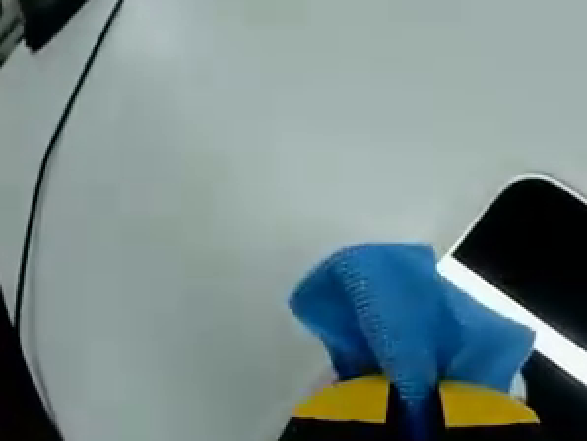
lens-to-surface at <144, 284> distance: 18.9 centimetres
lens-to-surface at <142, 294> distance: 18.7 centimetres
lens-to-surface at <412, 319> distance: 10.5 centimetres
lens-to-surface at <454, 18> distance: 17.7 centimetres
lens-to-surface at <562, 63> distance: 14.8 centimetres
